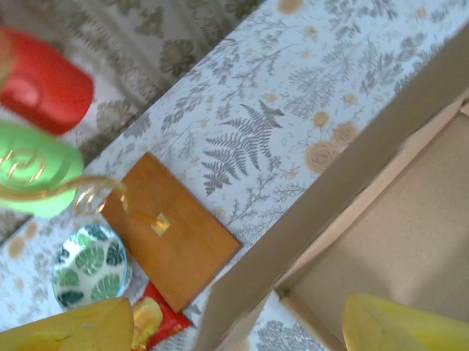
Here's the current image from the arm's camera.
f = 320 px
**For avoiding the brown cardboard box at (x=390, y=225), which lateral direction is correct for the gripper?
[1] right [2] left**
[2] left

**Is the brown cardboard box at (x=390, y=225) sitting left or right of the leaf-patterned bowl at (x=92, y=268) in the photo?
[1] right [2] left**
[1] right

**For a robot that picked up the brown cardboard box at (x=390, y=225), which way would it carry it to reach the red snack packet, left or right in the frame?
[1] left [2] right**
[1] left

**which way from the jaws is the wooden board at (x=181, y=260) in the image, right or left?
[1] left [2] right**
[1] left

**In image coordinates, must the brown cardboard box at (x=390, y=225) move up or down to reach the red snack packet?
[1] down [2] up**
[1] down

